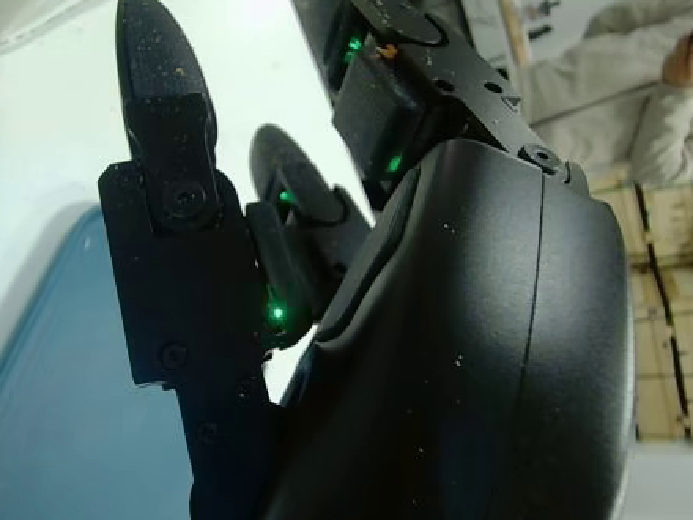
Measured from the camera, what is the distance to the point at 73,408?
0.703ft

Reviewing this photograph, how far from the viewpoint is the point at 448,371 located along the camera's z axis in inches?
2.46

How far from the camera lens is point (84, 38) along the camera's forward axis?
0.264 meters

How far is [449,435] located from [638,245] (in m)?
3.954

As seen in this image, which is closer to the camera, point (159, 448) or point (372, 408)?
point (372, 408)

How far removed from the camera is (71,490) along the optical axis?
207 millimetres

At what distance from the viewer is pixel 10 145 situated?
21.4cm

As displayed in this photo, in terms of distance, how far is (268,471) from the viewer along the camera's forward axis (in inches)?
2.76

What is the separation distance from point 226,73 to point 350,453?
1.234 ft

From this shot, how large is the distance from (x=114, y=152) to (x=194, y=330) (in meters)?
0.242

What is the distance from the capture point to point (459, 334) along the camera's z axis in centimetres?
6.4

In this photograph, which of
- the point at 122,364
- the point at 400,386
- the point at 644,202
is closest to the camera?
the point at 400,386

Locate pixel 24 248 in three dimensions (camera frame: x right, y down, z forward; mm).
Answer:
(-154, -6, 211)

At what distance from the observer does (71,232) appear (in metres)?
0.233

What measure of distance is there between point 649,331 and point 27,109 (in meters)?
4.048

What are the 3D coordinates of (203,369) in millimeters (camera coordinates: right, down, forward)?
(-22, 17, 71)

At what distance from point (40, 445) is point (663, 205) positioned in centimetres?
388.3

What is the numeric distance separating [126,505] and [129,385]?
0.191ft

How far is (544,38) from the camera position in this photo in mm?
3590

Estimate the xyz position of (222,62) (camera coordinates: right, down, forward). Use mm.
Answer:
(-101, -162, 375)

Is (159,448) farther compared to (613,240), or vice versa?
(159,448)

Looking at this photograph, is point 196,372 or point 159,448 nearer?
point 196,372

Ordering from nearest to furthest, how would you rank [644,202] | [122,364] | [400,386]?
[400,386] < [122,364] < [644,202]
